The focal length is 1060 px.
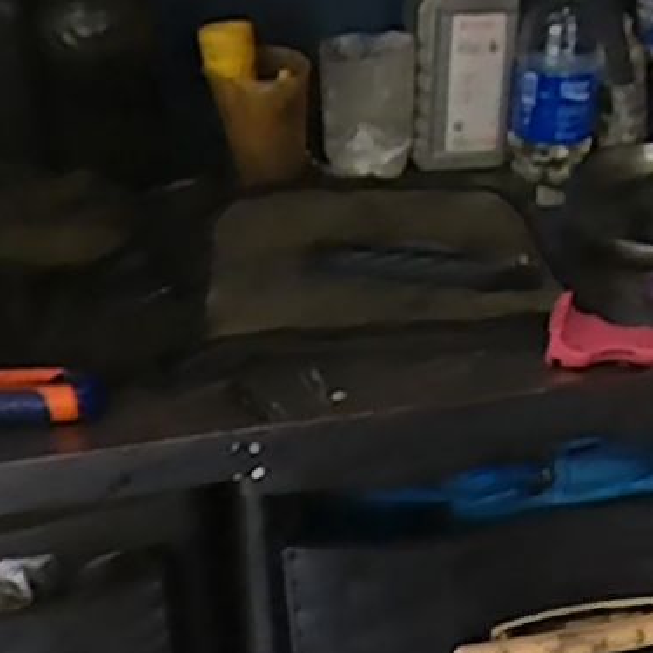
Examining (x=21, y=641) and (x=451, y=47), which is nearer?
(x=21, y=641)

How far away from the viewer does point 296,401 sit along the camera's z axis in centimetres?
52.8

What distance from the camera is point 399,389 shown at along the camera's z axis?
0.533 m

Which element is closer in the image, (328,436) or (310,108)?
(328,436)

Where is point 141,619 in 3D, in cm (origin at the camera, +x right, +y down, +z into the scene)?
(-8.9, 14.2, 51.3)

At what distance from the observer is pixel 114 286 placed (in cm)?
65.0

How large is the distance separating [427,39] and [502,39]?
0.056 m

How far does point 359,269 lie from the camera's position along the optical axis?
646 millimetres

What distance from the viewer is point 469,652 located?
0.511m

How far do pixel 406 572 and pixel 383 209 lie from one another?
312mm

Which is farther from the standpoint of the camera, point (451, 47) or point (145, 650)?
point (451, 47)

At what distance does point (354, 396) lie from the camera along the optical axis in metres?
0.533

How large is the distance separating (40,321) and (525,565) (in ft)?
0.980

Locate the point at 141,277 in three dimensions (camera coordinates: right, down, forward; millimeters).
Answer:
(-112, -29, 661)

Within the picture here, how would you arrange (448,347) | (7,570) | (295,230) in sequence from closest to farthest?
(7,570), (448,347), (295,230)

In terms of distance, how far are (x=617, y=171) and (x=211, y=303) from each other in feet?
1.272

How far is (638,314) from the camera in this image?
651mm

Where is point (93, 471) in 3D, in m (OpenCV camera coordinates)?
(-0.103, 0.064, 0.474)

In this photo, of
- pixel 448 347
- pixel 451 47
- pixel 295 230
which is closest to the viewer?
pixel 448 347

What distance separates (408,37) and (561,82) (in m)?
0.119

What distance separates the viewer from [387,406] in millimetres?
514

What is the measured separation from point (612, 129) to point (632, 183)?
4.7cm

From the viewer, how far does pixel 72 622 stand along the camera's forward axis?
496 millimetres
